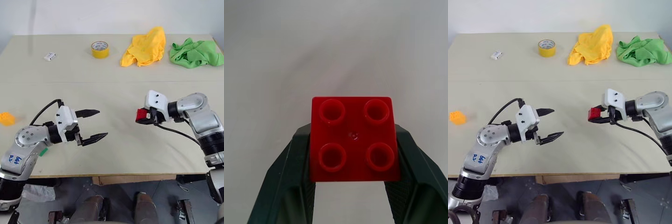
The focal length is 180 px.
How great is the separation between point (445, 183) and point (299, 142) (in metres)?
0.05

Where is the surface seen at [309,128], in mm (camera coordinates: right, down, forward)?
(-12, 7, 83)

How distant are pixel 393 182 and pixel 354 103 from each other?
36 mm

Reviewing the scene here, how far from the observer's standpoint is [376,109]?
7.2cm

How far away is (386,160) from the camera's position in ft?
0.22

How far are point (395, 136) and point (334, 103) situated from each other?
2.7 centimetres

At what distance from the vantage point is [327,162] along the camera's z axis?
0.218ft

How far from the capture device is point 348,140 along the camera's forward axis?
0.07m

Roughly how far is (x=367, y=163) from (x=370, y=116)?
0.02 m

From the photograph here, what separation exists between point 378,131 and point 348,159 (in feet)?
0.05

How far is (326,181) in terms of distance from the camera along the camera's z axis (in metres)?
0.07

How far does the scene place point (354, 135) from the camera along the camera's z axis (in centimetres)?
6.9

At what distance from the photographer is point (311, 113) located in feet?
0.24

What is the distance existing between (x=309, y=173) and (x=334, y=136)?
0.02 m

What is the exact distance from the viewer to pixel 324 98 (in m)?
0.07

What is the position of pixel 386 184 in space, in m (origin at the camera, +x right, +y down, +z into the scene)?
(0.023, 0.033, 0.083)

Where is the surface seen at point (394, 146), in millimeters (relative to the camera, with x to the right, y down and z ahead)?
(22, 13, 69)

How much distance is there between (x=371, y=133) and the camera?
0.07 metres
